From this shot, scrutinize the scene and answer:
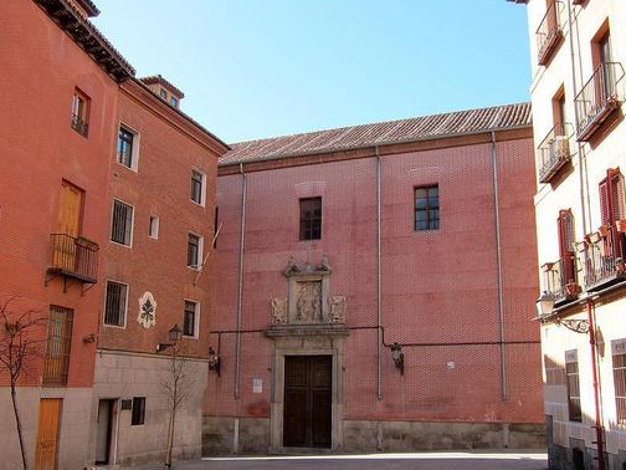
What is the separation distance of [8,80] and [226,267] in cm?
1431

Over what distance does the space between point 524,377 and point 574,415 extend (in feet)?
26.4

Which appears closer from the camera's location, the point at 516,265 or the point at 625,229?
the point at 625,229

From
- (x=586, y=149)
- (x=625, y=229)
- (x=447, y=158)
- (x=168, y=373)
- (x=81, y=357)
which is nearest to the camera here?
(x=625, y=229)

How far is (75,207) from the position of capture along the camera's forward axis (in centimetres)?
1756

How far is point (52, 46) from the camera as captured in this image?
1666 centimetres

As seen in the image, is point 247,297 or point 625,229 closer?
point 625,229

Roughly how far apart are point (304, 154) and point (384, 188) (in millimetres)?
3725

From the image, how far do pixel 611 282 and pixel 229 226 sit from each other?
61.0 feet

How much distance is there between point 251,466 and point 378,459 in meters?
3.95

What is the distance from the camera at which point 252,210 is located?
2836 centimetres

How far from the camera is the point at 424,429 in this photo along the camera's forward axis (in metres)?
23.5

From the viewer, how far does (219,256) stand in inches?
1121

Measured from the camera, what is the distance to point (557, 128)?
52.8 feet

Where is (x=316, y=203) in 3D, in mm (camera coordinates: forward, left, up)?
(27686, -134, 1279)

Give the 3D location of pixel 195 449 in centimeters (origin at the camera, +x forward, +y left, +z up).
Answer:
(2235, 380, -696)

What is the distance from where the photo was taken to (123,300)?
19419 mm

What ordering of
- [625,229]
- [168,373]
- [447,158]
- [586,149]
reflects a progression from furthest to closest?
[447,158], [168,373], [586,149], [625,229]

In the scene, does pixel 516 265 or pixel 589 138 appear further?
pixel 516 265

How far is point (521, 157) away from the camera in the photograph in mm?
24446

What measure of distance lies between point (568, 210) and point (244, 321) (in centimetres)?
1513

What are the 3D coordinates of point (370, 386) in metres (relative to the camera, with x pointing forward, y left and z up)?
(24.56, -2.09, -5.45)

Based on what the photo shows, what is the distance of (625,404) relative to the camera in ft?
40.1
